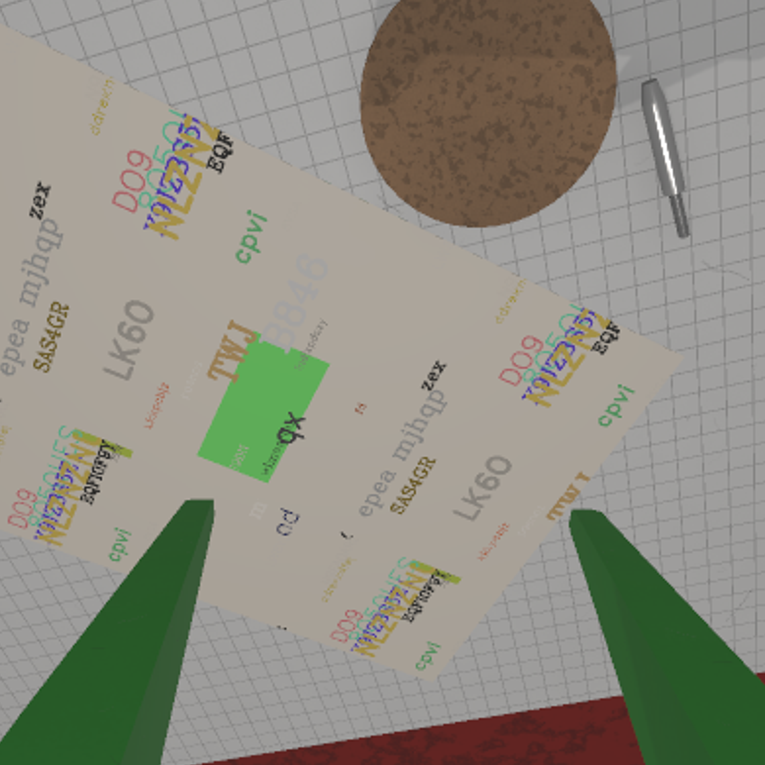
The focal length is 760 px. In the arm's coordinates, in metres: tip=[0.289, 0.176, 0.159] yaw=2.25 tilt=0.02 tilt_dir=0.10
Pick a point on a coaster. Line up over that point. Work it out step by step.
Coaster: pixel (487, 91)
Spot straight below the gripper: (377, 244)
Offset right in the image ≈ 0.034 m
Offset up in the image ≈ 0.055 m
Image right, in the arm's axes = (cos(yaw), sin(yaw)) = (cos(2.25), sin(2.25)) = (-0.628, 0.778)
Image up, in the arm's axes = (-sin(yaw), cos(yaw)) = (-0.778, -0.628)
Move = offset right * image right + offset up * image up = 0.034 * (-0.628, 0.778) + 0.055 * (-0.778, -0.628) = (-0.064, -0.008) m
Goal = tip + move = (0.289, 0.176) + (-0.064, -0.008) = (0.225, 0.168) m
Length of the move = sqrt((-0.064)^2 + (-0.008)^2) = 0.064 m
Lined up before moving (within 0.02 m)? 0.064 >= 0.02, so no
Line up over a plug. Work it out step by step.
Plug: pixel (663, 152)
Spot straight below the gripper: (377, 244)
Offset right in the image ≈ 0.096 m
Offset up in the image ≈ 0.038 m
Image right, in the arm's axes = (cos(yaw), sin(yaw)) = (cos(2.25), sin(2.25)) = (-0.628, 0.778)
Image up, in the arm's axes = (-sin(yaw), cos(yaw)) = (-0.778, -0.628)
Move = offset right * image right + offset up * image up = 0.096 * (-0.628, 0.778) + 0.038 * (-0.778, -0.628) = (-0.090, 0.051) m
Goal = tip + move = (0.289, 0.176) + (-0.090, 0.051) = (0.199, 0.227) m
Length of the move = sqrt((-0.090)^2 + 0.051^2) = 0.103 m
Lined up before moving (within 0.02 m)? 0.103 >= 0.02, so no
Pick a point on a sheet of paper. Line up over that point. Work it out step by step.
Sheet of paper: pixel (218, 359)
Spot straight below the gripper: (377, 244)
Offset right in the image ≈ -0.062 m
Offset up in the image ≈ -0.050 m
Image right, in the arm's axes = (cos(yaw), sin(yaw)) = (cos(2.25), sin(2.25)) = (-0.628, 0.778)
Image up, in the arm's axes = (-sin(yaw), cos(yaw)) = (-0.778, -0.628)
Move = offset right * image right + offset up * image up = -0.062 * (-0.628, 0.778) + (-0.050) * (-0.778, -0.628) = (0.078, -0.017) m
Goal = tip + move = (0.289, 0.176) + (0.078, -0.017) = (0.367, 0.159) m
Length of the move = sqrt(0.078^2 + (-0.017)^2) = 0.080 m
Lined up before moving (within 0.02 m)? 0.080 >= 0.02, so no
